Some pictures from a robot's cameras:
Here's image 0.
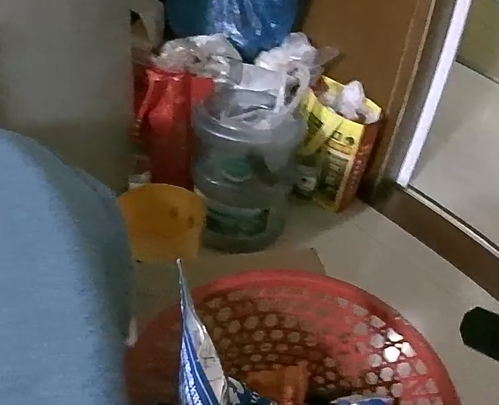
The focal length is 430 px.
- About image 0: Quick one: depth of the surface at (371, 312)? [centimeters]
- 32.2 centimeters
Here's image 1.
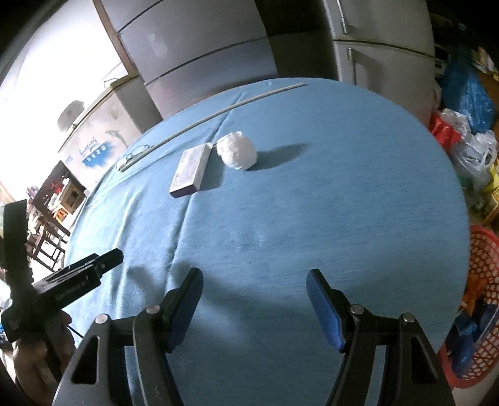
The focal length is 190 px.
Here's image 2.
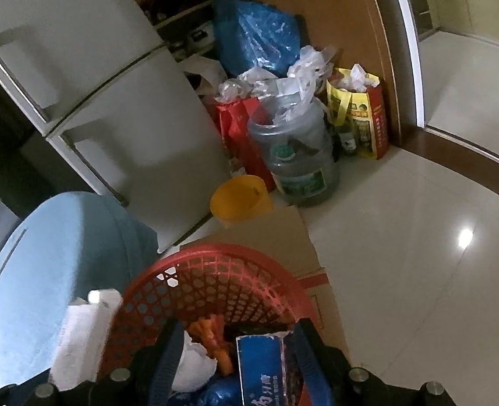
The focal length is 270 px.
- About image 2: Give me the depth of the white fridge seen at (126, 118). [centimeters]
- 82.3 centimeters
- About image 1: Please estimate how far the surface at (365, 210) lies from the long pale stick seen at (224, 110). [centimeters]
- 41.8 centimeters
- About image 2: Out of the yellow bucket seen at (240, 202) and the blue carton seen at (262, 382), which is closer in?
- the blue carton
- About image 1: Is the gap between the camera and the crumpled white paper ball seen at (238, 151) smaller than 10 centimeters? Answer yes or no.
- no
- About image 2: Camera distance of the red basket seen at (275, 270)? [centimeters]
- 23.5 centimeters
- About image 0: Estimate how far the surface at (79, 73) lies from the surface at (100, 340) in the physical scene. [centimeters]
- 82.6 centimeters
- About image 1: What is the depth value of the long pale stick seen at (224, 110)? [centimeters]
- 43.0 centimeters
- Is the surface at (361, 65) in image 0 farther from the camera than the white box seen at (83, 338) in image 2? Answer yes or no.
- yes
